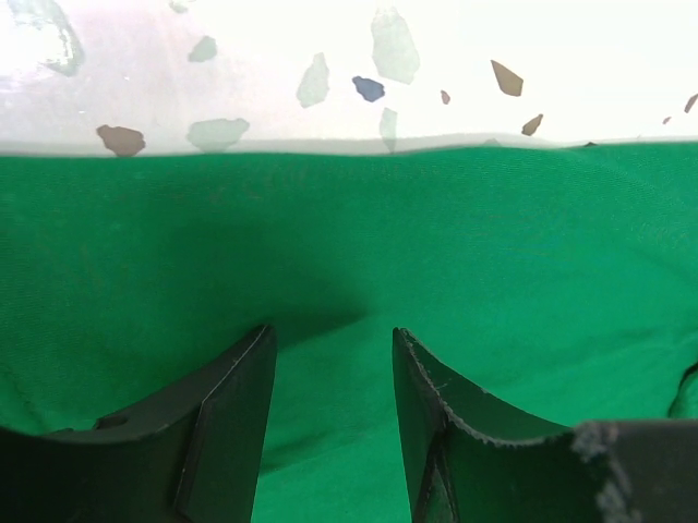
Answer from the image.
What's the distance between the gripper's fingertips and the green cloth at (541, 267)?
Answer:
105 millimeters.
